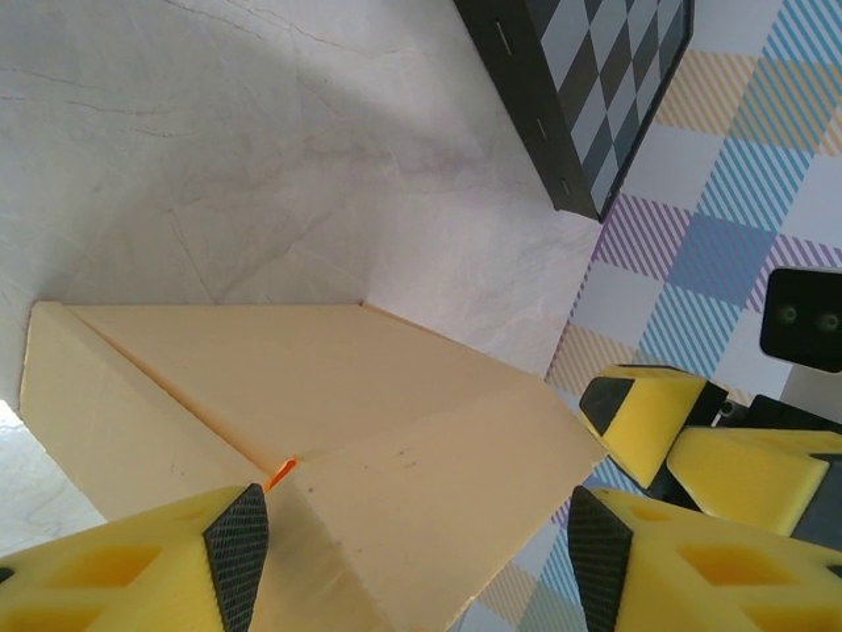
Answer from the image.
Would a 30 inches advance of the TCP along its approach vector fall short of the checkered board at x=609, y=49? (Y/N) N
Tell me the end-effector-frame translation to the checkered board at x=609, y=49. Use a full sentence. It's 5 inches to the right, 3 inches up and 11 inches forward.
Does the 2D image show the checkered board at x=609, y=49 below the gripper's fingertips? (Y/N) N.
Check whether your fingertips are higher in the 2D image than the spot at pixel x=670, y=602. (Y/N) Y.
